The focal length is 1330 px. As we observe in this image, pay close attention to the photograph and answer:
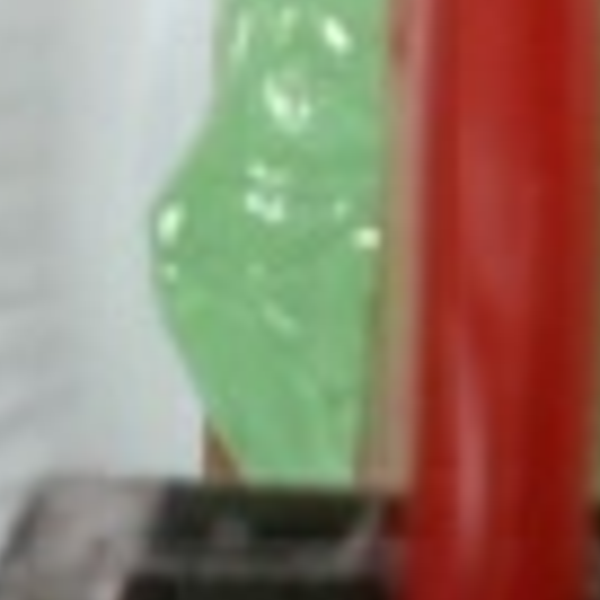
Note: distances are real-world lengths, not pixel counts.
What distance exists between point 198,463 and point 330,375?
4.1cm

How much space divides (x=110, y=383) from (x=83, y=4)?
0.043 m

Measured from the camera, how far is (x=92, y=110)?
0.485 feet

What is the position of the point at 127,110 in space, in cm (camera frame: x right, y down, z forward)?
(-1.8, -2.0, 14.7)

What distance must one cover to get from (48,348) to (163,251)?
38mm

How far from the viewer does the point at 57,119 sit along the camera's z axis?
0.488ft

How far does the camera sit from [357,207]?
4.57 inches

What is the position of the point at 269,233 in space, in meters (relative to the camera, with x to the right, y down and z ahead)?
(-0.003, -0.006, 0.120)

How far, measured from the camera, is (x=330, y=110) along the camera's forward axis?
11.5 cm

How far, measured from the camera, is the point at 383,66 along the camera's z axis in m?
0.111

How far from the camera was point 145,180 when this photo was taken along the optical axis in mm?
150

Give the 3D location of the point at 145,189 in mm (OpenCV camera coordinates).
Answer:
(-17, -12, 150)

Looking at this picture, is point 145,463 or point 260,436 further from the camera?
point 145,463

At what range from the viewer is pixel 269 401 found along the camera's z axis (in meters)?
0.124

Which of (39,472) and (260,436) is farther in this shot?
(39,472)

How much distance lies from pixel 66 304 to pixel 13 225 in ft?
0.035

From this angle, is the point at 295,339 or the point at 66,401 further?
the point at 66,401

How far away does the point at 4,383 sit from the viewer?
158 millimetres

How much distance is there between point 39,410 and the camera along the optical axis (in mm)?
159

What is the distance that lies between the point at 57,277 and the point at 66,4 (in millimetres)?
31
